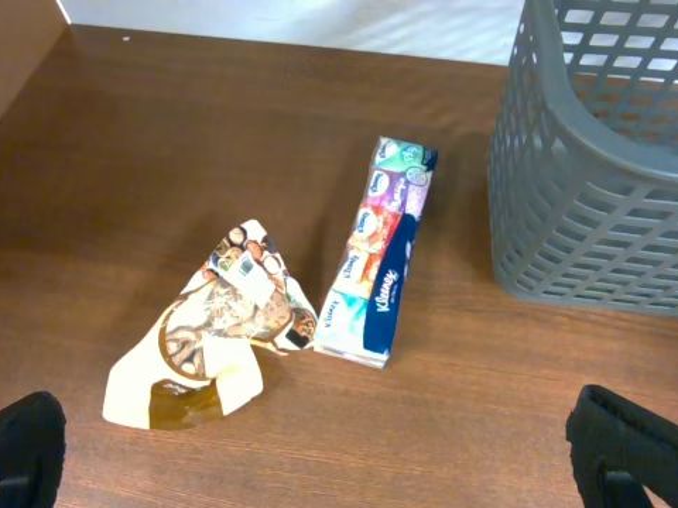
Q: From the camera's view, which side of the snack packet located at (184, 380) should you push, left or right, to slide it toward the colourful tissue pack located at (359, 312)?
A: left
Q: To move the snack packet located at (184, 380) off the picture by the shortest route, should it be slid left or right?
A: left
